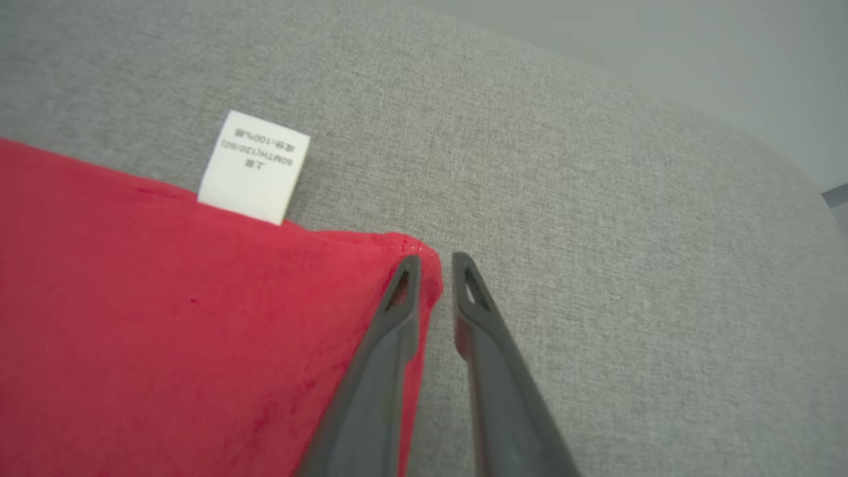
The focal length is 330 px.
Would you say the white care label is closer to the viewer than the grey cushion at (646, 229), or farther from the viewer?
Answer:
closer
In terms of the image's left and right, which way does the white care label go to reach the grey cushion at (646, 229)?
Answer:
right
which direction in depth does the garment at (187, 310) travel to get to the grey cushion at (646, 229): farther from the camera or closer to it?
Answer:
farther
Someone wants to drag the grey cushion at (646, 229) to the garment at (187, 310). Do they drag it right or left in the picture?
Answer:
left
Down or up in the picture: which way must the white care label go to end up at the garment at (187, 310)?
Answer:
down
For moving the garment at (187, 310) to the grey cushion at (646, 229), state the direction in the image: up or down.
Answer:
up
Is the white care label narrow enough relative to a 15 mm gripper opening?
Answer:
no
